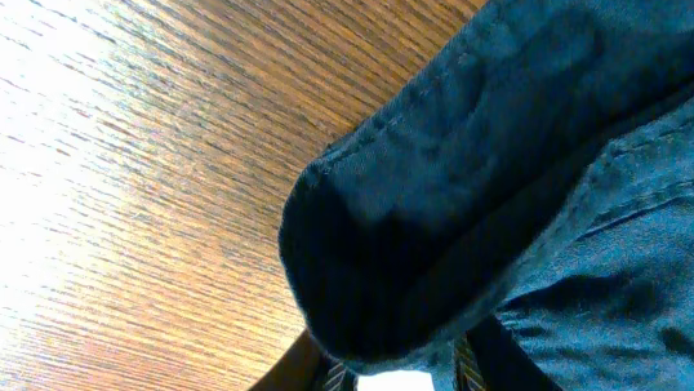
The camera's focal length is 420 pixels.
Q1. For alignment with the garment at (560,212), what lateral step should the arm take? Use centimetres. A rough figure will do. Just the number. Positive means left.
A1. -3

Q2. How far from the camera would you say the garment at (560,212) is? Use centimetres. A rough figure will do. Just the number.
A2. 8

